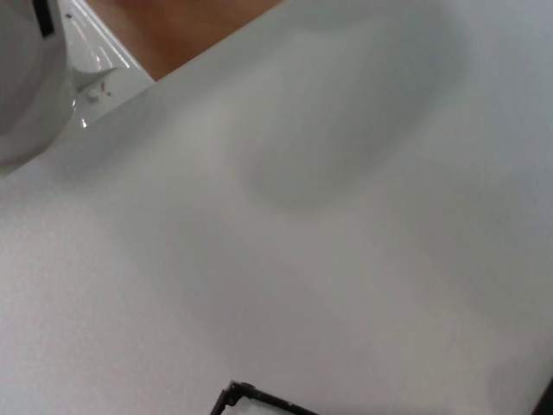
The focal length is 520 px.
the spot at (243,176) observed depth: 252 millimetres.
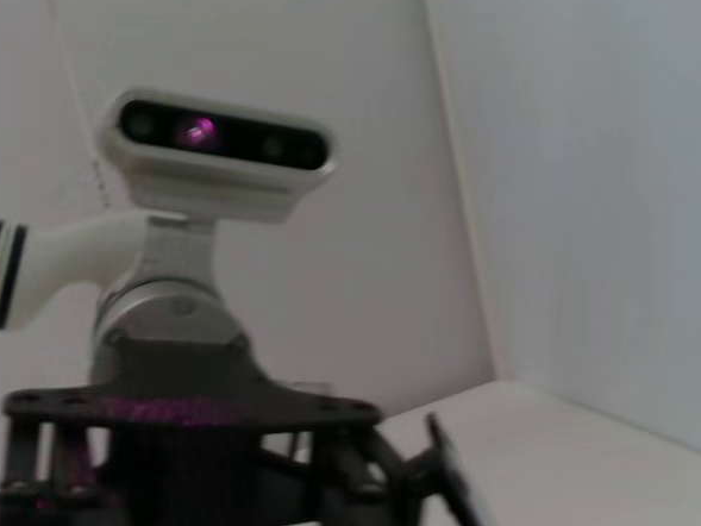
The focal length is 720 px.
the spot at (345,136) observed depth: 732 millimetres.
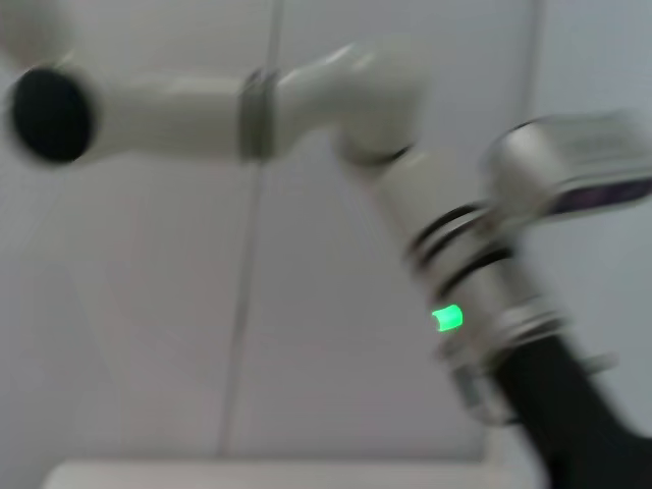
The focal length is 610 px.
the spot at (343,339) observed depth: 791 millimetres.
